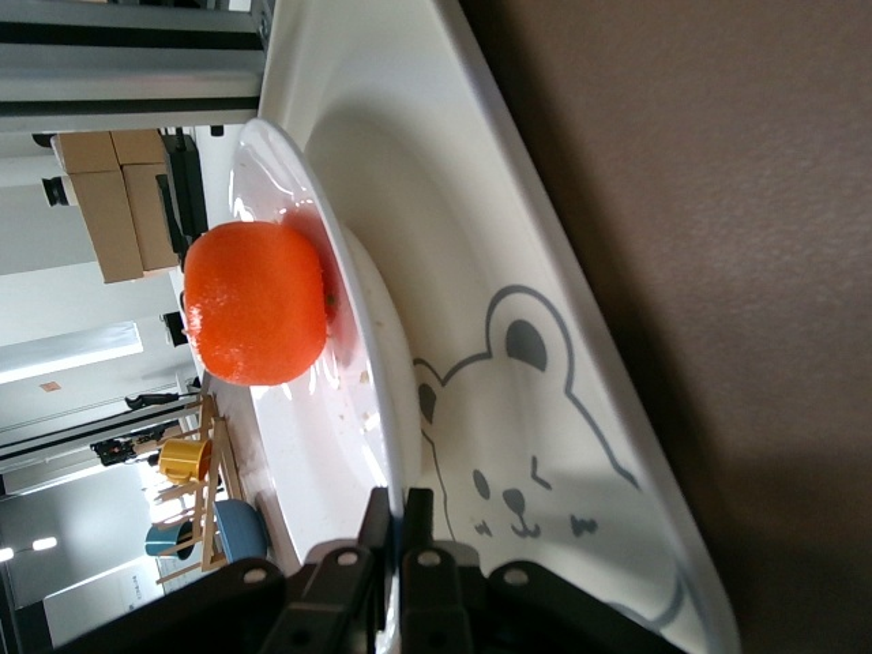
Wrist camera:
Question: With the gripper opened to 2 centimetres, will the orange fit between the fingers? (yes/no)
Answer: No.

Question: What distance separates the plate seen at (547,469) from the camera?
Answer: 14.7 centimetres.

Question: Guess how far the orange is from the lens.
Answer: 20.8 centimetres.

